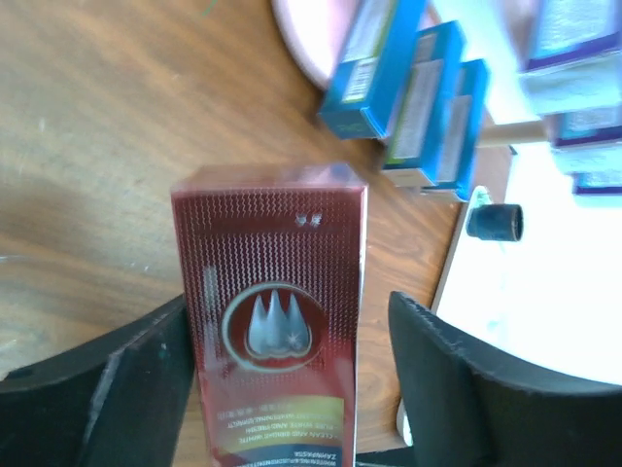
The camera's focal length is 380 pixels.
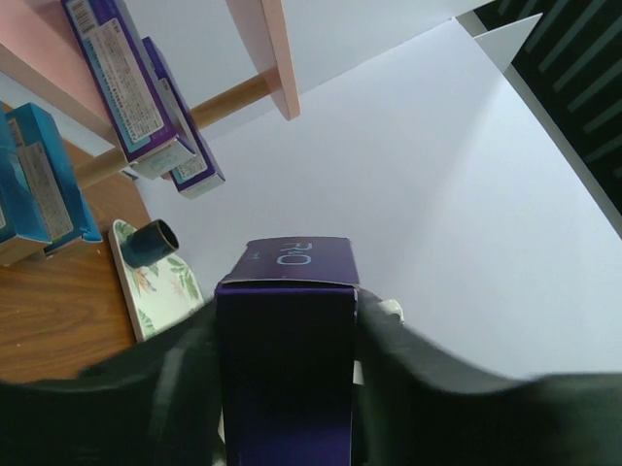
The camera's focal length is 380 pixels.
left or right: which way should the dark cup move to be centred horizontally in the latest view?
right

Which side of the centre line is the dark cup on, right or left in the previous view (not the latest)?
right

